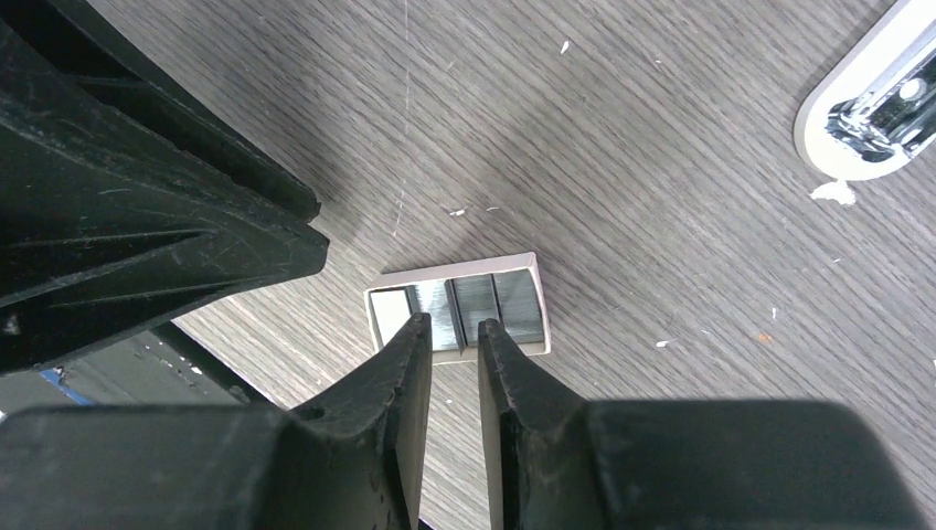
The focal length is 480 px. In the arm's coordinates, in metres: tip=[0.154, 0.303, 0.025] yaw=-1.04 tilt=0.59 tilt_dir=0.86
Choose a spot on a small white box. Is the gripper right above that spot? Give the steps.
Small white box: pixel (521, 262)
Where the gripper would land: (455, 322)
Gap right in the picture ≈ 0.019 m
Gap up in the picture ≈ 0.021 m
Picture right, in the arm's axes = (cos(yaw), sin(yaw)) = (cos(-1.04), sin(-1.04)) = (0.506, -0.862)
Picture up, in the arm's axes = (-sin(yaw), cos(yaw)) = (0.862, 0.506)
Move = gap right × picture right + gap up × picture up = 0.019 × (0.506, -0.862) + 0.021 × (0.862, 0.506) = (0.028, -0.006) m
Goal = tip + move = (0.154, 0.303) + (0.028, -0.006) = (0.182, 0.297) m
Length of the move = √(0.028² + (-0.006)²) = 0.029 m
Lined up (within 0.02 m)? 0.029 ≥ 0.02, so no
